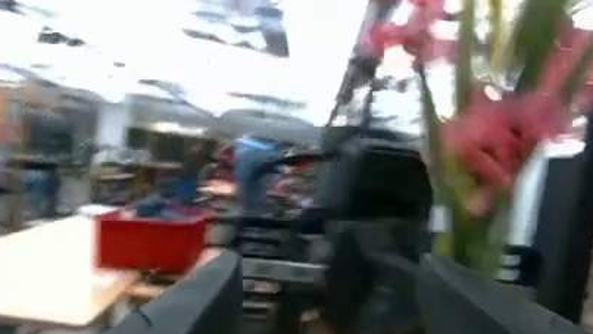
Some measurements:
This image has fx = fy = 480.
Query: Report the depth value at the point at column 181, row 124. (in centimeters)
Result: about 530.6 cm
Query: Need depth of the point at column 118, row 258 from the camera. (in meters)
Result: about 1.946 m
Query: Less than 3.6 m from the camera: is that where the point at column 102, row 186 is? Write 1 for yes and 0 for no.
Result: 0
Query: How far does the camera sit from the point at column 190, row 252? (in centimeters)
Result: about 203.0 cm
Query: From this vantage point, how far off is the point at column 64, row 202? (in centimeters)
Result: about 512.0 cm
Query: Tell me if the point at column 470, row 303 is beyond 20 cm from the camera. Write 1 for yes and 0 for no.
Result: 0
